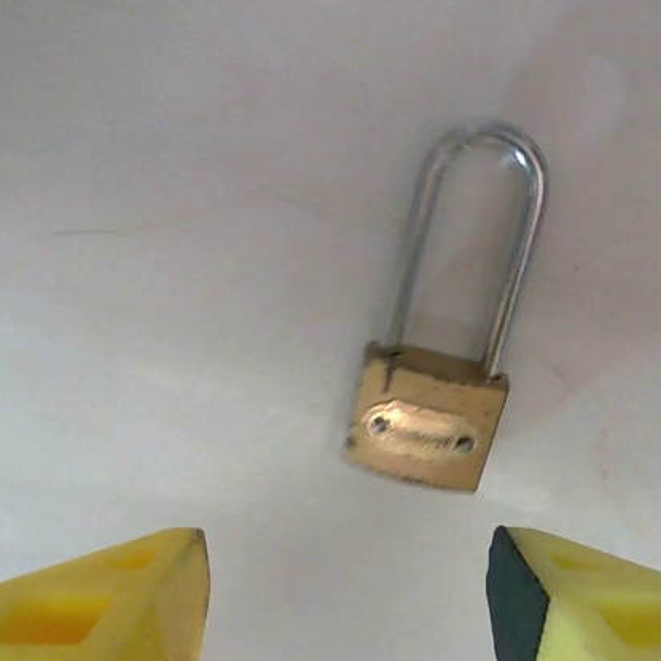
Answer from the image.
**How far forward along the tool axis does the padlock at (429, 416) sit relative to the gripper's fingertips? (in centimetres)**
3.7 cm

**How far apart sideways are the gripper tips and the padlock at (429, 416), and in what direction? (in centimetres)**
right: 1.6 cm

